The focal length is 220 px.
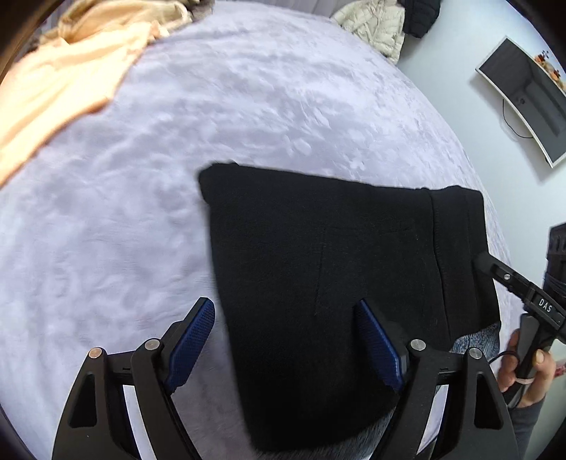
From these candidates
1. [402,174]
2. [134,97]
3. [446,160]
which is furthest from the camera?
[446,160]

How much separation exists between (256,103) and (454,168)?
44.8cm

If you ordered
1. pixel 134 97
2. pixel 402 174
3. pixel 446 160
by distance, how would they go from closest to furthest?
pixel 134 97 → pixel 402 174 → pixel 446 160

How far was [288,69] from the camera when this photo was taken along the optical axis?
0.305 m

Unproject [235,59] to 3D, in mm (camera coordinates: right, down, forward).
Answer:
(-86, -319, 278)

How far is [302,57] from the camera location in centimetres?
34.8

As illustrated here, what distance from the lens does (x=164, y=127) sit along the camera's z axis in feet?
0.636

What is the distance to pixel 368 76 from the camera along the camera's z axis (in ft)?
1.425

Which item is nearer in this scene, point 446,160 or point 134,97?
point 134,97

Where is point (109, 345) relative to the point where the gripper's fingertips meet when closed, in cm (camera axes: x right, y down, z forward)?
(-12.7, 4.2, -2.3)

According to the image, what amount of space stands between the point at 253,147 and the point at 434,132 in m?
0.508

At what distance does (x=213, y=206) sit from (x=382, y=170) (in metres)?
0.226

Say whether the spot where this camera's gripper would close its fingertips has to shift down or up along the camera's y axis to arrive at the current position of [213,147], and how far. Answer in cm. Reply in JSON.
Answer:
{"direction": "up", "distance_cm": 13.3}

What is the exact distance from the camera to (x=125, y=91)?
0.191 m

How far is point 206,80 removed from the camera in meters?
0.242

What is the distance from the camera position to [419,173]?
29.6cm

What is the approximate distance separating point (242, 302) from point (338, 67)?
53.4cm

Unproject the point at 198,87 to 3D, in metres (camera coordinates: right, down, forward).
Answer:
(-0.120, -0.215, 0.233)

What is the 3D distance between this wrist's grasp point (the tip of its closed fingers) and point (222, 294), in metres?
0.053

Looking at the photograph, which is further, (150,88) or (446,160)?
(446,160)

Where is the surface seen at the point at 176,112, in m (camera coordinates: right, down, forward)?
(-0.129, -0.155, 0.207)

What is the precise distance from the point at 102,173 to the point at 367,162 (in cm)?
31.3

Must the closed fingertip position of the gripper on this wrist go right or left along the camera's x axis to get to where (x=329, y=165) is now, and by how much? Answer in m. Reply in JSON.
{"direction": "right", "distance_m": 0.053}

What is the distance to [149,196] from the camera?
0.162m

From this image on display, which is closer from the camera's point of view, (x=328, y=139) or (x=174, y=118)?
(x=174, y=118)

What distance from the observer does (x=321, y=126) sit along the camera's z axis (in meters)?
0.268

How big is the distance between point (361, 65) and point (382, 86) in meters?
0.133
